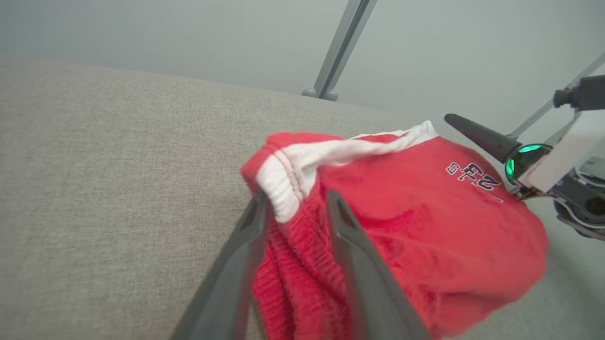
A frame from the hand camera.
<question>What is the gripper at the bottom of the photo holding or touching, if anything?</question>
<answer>Its blurry fingers are at the red and white cloth, and seem to be touching it.</answer>
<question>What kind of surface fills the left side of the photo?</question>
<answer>a flat, greyish-beige surface</answer>
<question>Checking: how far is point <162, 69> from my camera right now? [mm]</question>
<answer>469 millimeters</answer>
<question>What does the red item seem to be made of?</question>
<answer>soft fabric</answer>
